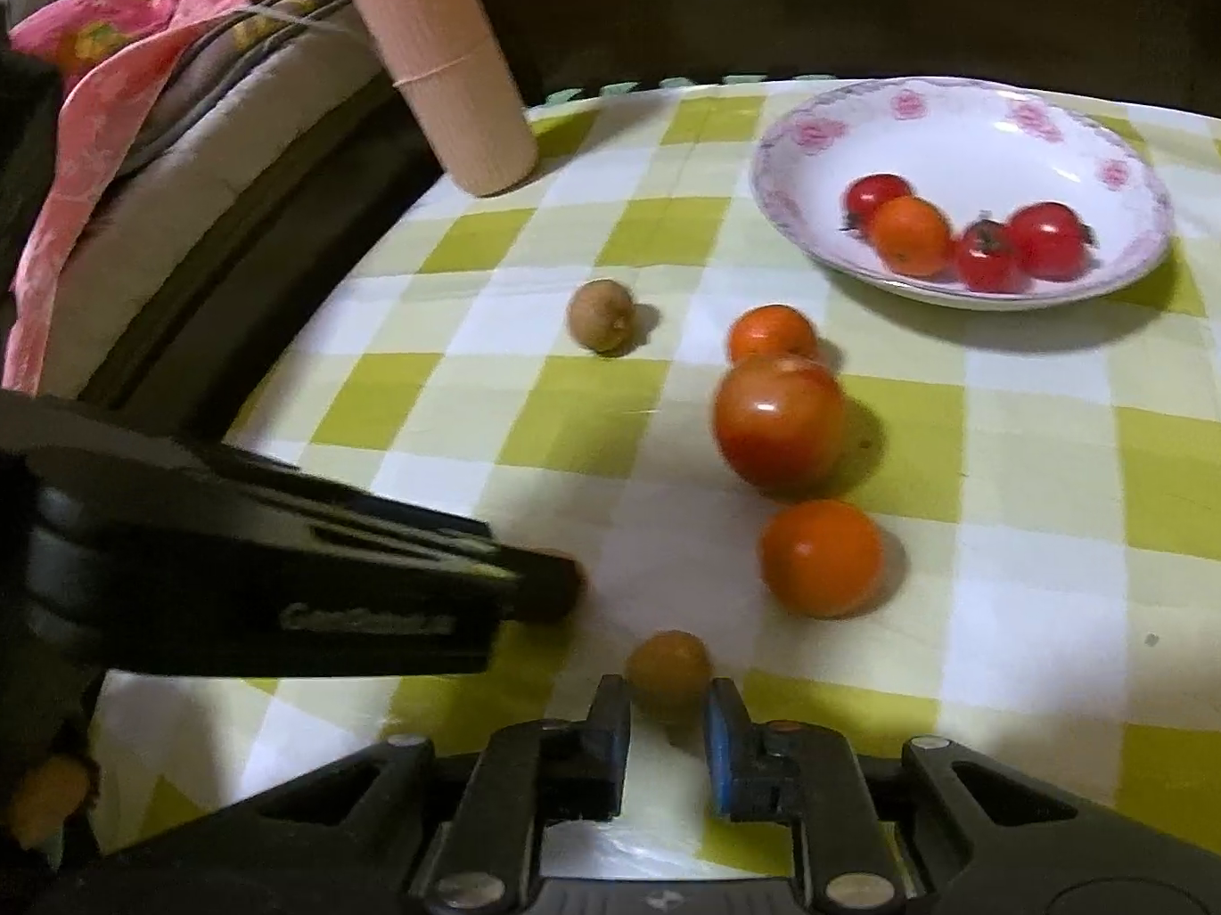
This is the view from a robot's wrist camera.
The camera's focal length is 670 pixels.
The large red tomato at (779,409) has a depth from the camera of 7.3 inches.
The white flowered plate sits 10.2 inches from the camera.
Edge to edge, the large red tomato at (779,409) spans 1.5 inches.
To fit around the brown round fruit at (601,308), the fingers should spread 1.1 inches.
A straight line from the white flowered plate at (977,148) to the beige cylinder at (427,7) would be 11.2 inches long.
